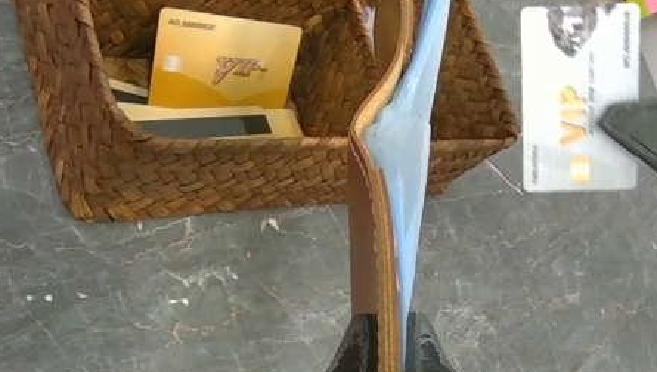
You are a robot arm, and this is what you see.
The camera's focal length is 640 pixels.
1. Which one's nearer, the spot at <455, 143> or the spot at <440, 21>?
Looks like the spot at <440, 21>.
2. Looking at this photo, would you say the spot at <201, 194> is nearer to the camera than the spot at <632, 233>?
Yes.
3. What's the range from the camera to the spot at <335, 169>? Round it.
Looks like 34 cm.
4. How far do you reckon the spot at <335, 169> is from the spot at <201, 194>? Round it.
Best guess: 7 cm.
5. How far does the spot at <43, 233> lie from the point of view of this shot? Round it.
30 cm or so.
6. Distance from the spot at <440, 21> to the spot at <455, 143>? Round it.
That's roughly 20 cm.
